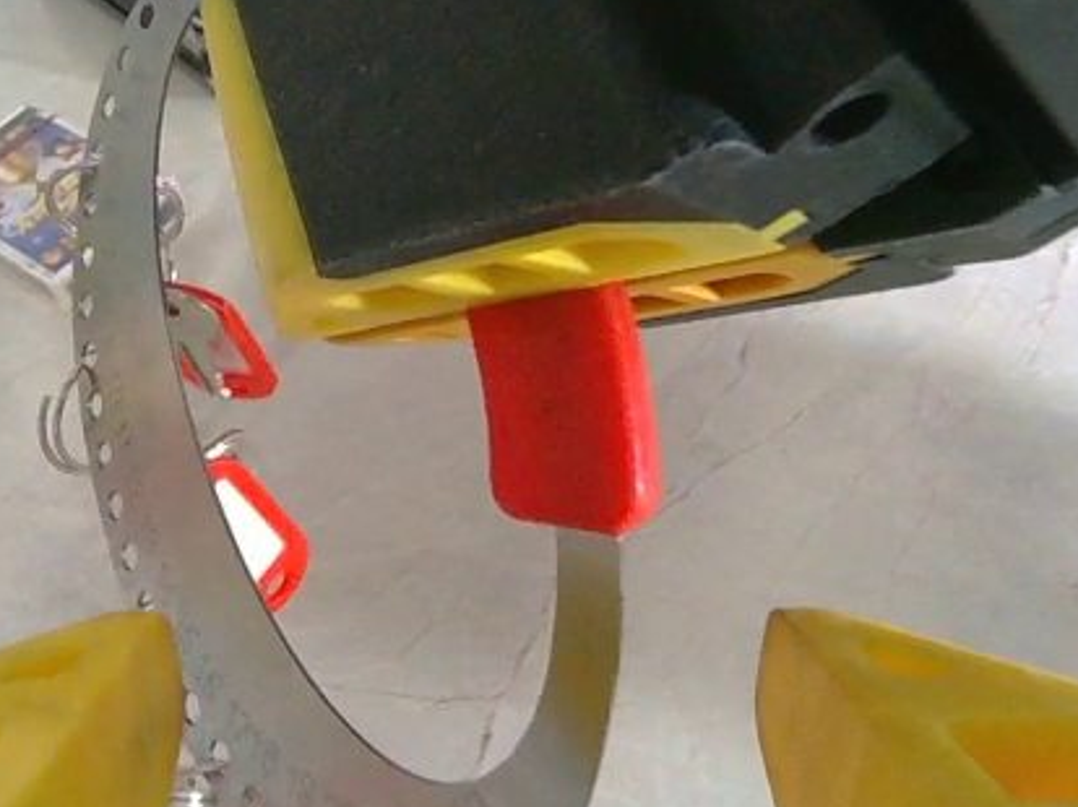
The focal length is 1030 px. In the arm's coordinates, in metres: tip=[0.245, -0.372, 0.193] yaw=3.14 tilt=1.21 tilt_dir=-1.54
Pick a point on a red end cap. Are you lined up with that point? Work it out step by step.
Red end cap: at (563, 370)
Where the gripper would land if lowered straight down: (487, 763)
Gap right in the image ≈ 0.011 m
Gap up in the image ≈ 0.021 m
Image right, in the arm's axes = (cos(yaw), sin(yaw)) = (cos(3.14), sin(3.14)) = (-1.000, 0.002)
Image up, in the arm's axes = (-sin(yaw), cos(yaw)) = (-0.002, -1.000)
Move = gap right × image right + gap up × image up = 0.011 × (-1.000, 0.002) + 0.021 × (-0.002, -1.000) = (-0.011, -0.021) m
Goal = tip + move = (0.245, -0.372) + (-0.011, -0.021) = (0.234, -0.393) m
Distance to move = √((-0.011)² + (-0.021)²) = 0.024 m
Lined up (within 0.02 m)? 0.024 ≥ 0.02, so no
